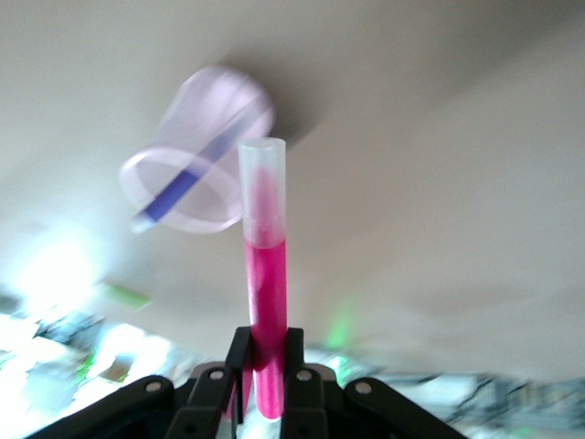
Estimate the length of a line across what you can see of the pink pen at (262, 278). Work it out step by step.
True size ≈ 1.4 cm
Endpoints: (248, 279), (285, 278)
Size in the image = sqrt((285 - 248)^2 + (279 - 278)^2) = 37 px
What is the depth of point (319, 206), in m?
0.393
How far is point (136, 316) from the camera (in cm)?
106.9
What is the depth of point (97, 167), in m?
0.434
